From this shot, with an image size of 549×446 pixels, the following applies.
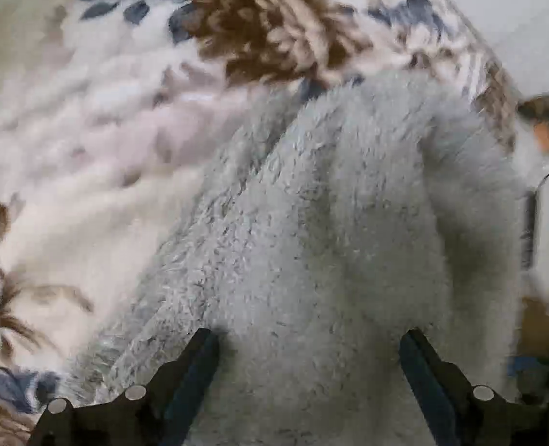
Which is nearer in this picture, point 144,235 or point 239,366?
point 239,366

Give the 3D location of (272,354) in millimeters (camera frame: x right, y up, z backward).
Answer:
(-2, -54, -114)

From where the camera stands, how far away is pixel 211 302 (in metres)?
0.12

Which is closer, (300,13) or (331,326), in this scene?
(331,326)

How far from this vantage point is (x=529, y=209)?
405 millimetres

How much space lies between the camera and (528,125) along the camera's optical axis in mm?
413

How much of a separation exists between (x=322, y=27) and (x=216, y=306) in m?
0.22

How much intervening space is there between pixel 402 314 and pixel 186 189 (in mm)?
136

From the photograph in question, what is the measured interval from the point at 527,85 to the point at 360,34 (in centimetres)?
41.6

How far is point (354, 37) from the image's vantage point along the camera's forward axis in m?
0.21

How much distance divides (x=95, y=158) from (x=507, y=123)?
1.601 feet

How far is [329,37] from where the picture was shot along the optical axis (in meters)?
0.20

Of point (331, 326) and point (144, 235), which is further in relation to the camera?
point (144, 235)

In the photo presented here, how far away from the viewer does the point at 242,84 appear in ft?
0.58

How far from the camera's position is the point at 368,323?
119 millimetres

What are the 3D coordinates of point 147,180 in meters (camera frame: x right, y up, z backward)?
(-0.076, 0.027, -0.162)

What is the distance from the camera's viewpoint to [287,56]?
18.8cm
